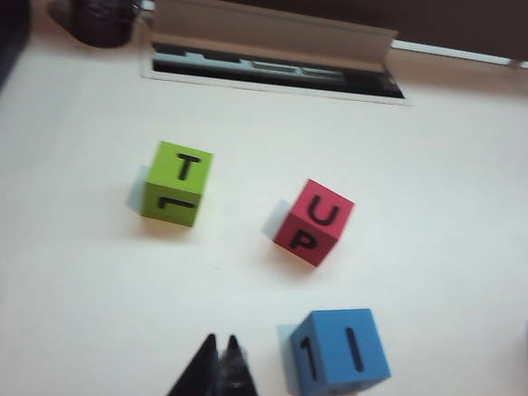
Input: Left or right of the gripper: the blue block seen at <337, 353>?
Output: I'd say right.
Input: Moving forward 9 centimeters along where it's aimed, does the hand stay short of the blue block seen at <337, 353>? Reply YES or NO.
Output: YES
